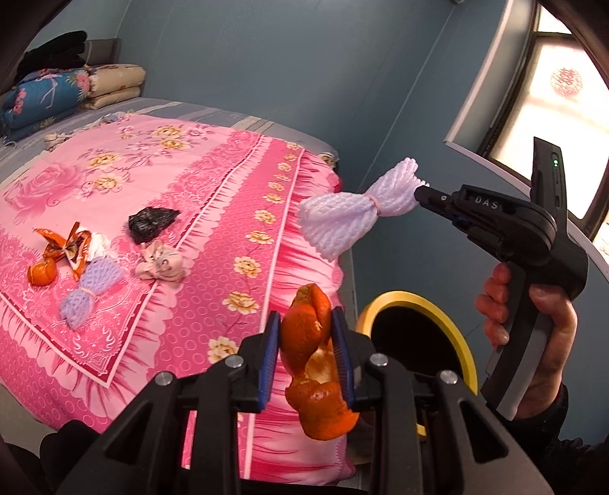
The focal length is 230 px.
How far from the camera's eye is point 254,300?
1.197 ft

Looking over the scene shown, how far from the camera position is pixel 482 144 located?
717 mm

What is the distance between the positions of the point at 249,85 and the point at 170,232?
5.016 ft

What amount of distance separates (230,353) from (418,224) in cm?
83.6

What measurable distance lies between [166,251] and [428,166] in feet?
3.341

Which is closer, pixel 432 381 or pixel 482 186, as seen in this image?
pixel 432 381

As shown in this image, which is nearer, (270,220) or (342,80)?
(270,220)

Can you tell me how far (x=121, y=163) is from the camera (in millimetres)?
495

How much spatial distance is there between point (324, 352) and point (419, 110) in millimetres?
1495

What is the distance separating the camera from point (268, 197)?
2.002 ft

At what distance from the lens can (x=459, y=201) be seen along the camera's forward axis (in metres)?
0.155

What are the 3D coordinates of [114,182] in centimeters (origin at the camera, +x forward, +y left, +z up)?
(43.7, 49.8, 20.2)

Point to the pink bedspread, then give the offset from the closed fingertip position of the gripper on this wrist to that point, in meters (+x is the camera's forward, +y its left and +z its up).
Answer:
[183,160], offset (0.473, 0.372, 0.338)

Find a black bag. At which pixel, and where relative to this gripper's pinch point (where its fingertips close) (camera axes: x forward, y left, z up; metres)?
(152,225), offset (0.217, 0.267, 0.095)

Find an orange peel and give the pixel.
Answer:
(42,272)

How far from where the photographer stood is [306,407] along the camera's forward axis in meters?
0.090

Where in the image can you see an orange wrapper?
(67, 244)

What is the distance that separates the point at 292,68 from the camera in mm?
1229

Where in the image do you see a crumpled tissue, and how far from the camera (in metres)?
(164, 263), 0.298 metres

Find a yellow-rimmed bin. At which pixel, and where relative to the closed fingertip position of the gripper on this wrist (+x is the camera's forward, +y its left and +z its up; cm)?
(411, 299), offset (27.5, -20.1, -4.1)

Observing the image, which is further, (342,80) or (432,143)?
(342,80)

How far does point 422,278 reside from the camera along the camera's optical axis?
0.728 metres

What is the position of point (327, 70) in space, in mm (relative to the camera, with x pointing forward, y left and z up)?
(1222, -156, 1303)
